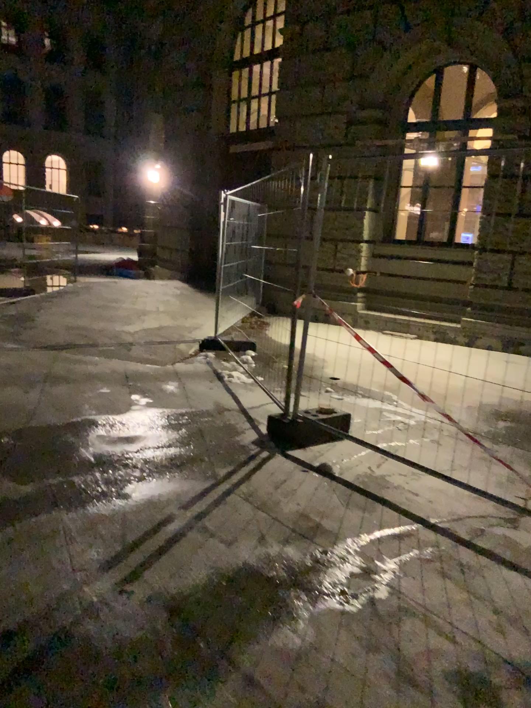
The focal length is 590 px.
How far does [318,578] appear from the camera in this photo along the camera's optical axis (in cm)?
247

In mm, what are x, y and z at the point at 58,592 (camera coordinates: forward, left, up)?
(2217, 777, -925)

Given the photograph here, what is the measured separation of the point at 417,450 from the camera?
163 inches

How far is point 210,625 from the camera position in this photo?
2.12 metres

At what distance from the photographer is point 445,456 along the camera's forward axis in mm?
4109

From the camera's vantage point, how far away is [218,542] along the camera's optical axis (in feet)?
8.85

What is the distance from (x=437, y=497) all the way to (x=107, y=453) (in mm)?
1990

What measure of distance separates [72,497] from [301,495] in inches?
48.3

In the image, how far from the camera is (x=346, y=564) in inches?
103

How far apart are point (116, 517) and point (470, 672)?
1665 millimetres

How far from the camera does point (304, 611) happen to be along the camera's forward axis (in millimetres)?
2244

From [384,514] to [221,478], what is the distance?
94cm

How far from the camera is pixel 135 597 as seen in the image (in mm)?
2232

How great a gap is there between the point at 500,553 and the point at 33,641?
6.86 feet

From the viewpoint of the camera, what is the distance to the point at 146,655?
195cm

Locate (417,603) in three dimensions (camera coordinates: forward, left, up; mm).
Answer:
(2354, -612, -1026)

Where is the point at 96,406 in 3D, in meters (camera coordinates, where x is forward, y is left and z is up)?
(4.53, 1.29, -0.46)
